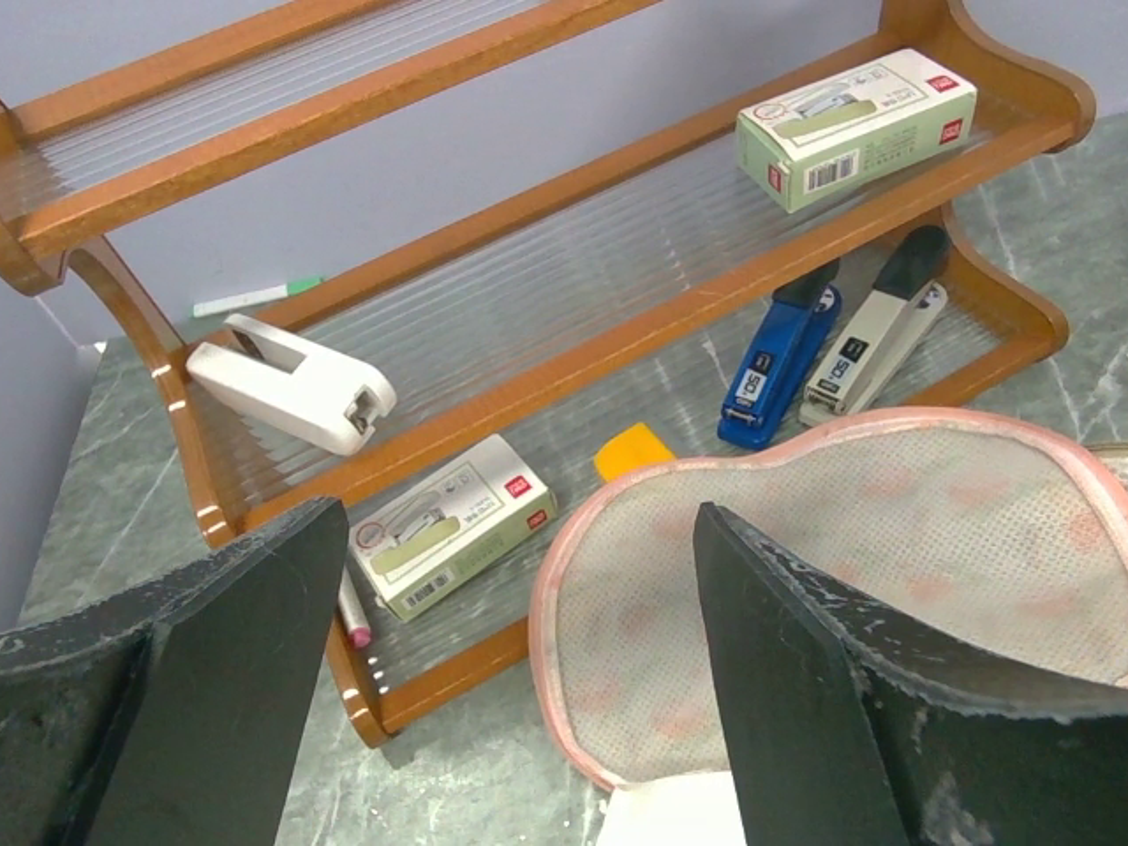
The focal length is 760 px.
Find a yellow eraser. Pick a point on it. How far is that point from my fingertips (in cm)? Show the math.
Where the fingertips would meet: at (518, 517), depth ~ 14.9 cm
Yellow eraser: at (631, 450), depth ~ 46.8 cm
Ahead = object depth - fingertip depth = 46.8 - 14.9 = 31.9 cm
Right of the fingertips ~ 5.7 cm
Down from the fingertips ~ -0.3 cm
Total distance = sqrt(ahead**2 + right**2 + down**2) = sqrt(31.9**2 + 5.7**2 + (-0.3)**2) = 32.4 cm
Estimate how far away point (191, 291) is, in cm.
67.0
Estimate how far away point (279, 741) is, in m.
0.116
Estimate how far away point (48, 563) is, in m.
0.532
